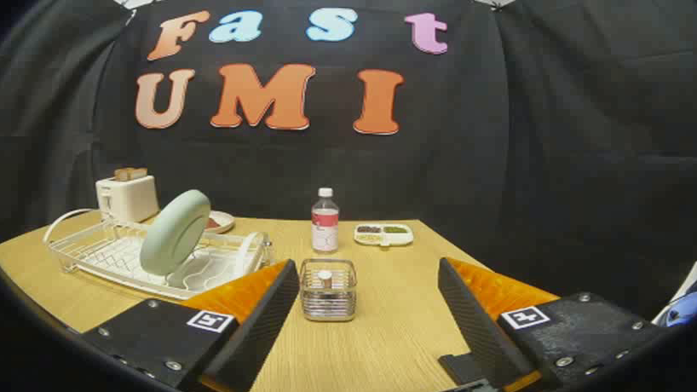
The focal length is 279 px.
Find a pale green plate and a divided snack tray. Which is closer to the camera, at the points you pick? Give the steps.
Pale green plate: at (174, 233), depth ~ 29.2 cm
Divided snack tray: at (384, 233), depth ~ 70.7 cm
Depths: 29.2 < 70.7
Answer: pale green plate
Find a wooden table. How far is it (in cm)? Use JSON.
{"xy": [386, 336], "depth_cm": 29.8}
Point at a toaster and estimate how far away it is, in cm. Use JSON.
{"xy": [128, 194], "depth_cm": 56.6}
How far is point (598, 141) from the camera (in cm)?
60.8
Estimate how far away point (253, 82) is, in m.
0.884
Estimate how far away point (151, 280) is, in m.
0.342
